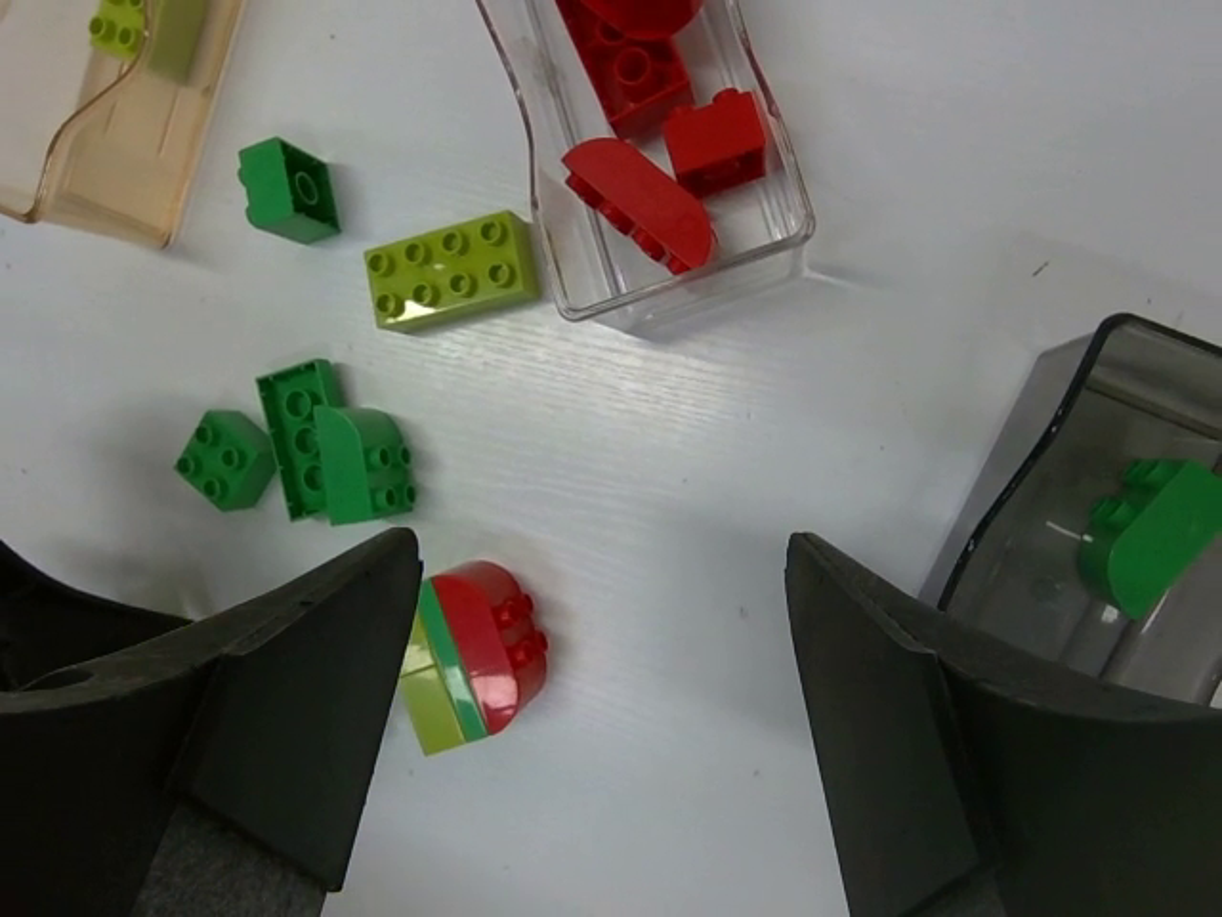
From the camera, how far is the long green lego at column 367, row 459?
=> approx. 28.8 cm
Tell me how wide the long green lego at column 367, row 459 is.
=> approx. 3.5 cm
